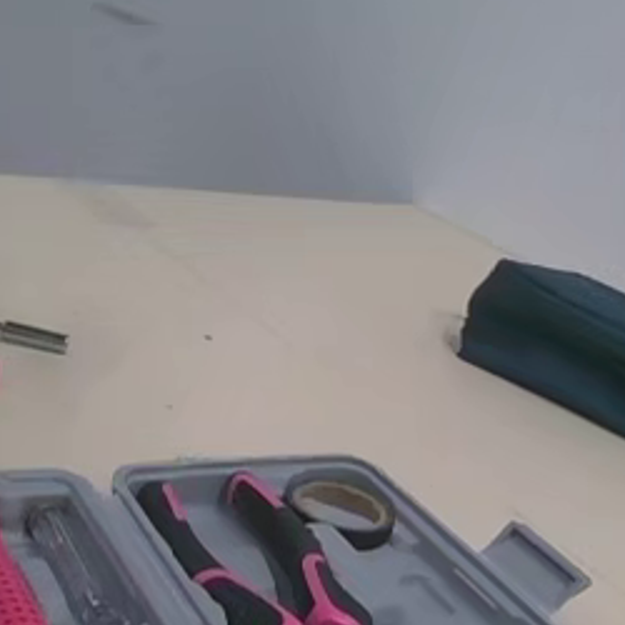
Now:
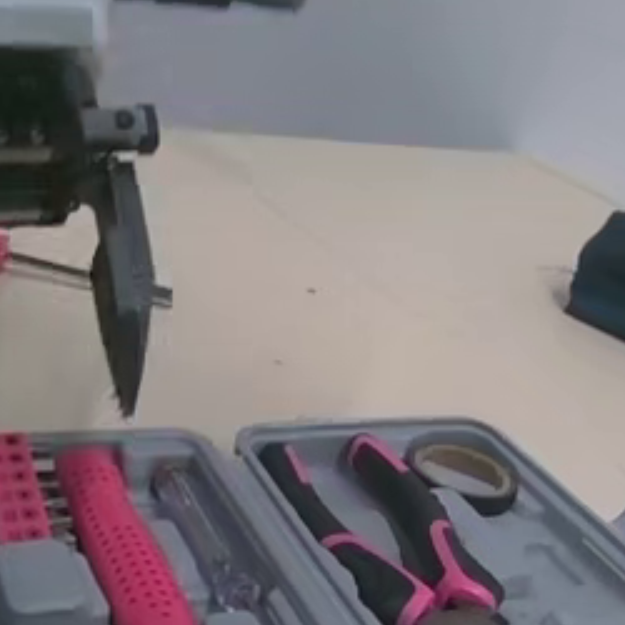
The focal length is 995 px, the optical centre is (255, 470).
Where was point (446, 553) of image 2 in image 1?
[317, 586]
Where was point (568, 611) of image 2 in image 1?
out of view
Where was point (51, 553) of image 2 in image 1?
out of view
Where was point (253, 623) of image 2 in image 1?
out of view
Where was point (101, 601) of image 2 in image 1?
out of view
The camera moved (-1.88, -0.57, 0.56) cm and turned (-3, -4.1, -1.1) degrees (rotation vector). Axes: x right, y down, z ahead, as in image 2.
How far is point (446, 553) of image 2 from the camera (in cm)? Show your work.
In image 1: (317, 586)
Lens distortion: small
Without the rotation = (317, 586) rotated by (3, 4.1, 1.1) degrees = (387, 536)
Disparity in x = 387 − 446 = -59 px
Pixels from centre = 387 − 255 = 132 px
Depth = (focal length × move right − pixels from centre × move ahead) / disparity = (995 × (-1.88) − 132 × 0.56) / (-59) = (-1870.6 − 73.92) / (-59) = -1944.52 / (-59) = 33.0 cm
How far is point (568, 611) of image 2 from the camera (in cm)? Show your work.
In image 1: out of view, so can't triangulate
Depth by eye ≈ 32.6 cm
